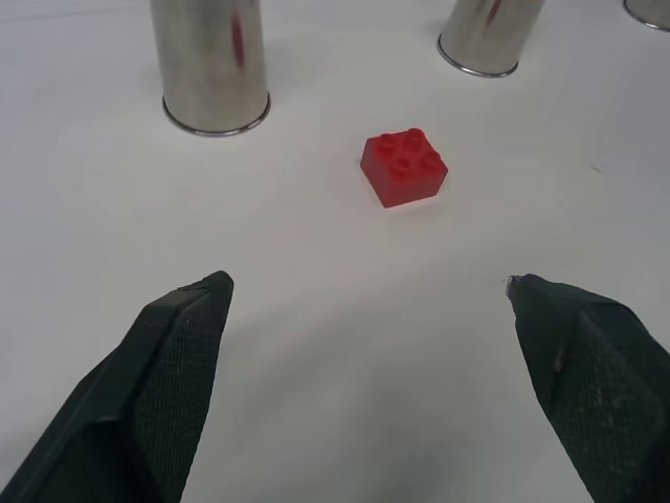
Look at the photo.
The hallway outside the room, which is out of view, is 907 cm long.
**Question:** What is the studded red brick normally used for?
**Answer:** Building things in play

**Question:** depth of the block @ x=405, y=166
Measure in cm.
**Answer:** The distance from the camera to the block @ x=405, y=166 is 20.1 centimeters.

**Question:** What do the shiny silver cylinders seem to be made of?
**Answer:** Metal

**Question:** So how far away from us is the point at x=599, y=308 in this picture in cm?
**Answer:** The z-distance from the camera to the point at x=599, y=308 is 7.1 centimeters.

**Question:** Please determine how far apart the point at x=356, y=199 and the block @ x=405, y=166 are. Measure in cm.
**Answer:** From the point at x=356, y=199 to the block @ x=405, y=166 it is 3.0 centimeters.

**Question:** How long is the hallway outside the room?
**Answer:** 907 cm

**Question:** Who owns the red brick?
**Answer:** Can't tell from the photo

